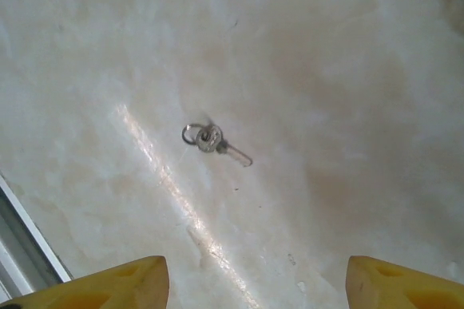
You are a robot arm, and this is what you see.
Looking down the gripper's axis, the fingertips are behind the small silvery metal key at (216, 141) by 93 millimetres.
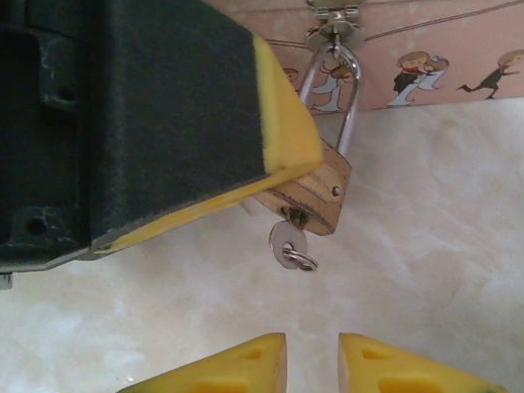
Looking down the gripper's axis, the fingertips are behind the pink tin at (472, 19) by 97 millimetres.
